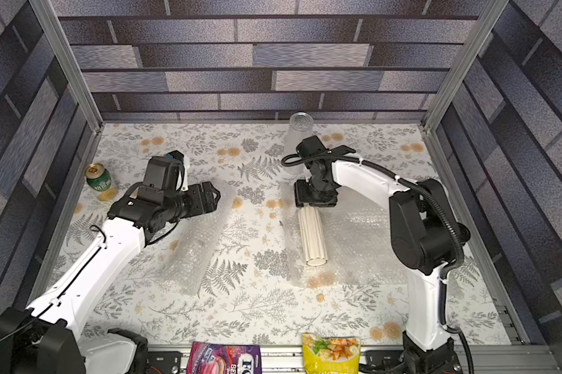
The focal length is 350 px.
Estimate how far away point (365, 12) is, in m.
0.971
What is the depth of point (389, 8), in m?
0.966
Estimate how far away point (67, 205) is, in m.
1.086
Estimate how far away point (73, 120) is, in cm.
113.1
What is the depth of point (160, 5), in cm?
95.0
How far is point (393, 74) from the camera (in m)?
1.131
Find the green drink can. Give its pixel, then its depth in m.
(98, 177), 0.955 m
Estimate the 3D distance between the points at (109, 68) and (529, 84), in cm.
115.0
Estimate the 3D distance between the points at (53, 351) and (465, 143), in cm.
116.4
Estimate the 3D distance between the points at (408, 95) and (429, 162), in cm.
24.6
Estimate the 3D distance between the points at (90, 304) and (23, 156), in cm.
57.1
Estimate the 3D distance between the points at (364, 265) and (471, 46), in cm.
70.2
